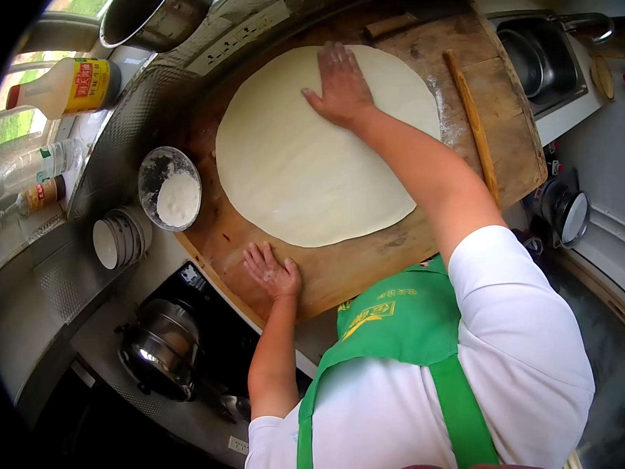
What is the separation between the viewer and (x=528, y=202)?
1.090 m

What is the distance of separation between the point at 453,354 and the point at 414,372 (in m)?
0.041

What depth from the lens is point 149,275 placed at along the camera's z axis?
732mm

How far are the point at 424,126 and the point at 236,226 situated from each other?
474 millimetres

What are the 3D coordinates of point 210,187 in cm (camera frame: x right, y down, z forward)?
(-23.8, -10.7, 51.5)

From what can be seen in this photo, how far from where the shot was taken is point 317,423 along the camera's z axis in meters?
0.217

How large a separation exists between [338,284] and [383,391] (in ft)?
1.358

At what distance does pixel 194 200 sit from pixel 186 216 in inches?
1.80

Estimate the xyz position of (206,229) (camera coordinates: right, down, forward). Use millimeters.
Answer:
(-267, -13, 563)

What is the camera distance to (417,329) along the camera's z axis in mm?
245

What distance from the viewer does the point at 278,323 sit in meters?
0.499

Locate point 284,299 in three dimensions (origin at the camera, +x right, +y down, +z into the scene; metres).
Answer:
(-0.068, 0.155, 0.561)

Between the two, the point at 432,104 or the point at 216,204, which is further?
the point at 216,204

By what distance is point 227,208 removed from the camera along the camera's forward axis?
1.761 ft

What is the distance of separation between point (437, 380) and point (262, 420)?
0.272 meters

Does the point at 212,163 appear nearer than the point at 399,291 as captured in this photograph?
No

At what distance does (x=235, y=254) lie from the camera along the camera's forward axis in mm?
585

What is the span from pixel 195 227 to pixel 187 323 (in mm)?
336

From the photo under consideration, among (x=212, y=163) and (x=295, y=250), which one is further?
(x=295, y=250)

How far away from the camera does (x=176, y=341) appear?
601 millimetres

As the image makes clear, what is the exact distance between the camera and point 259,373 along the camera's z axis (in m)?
0.384
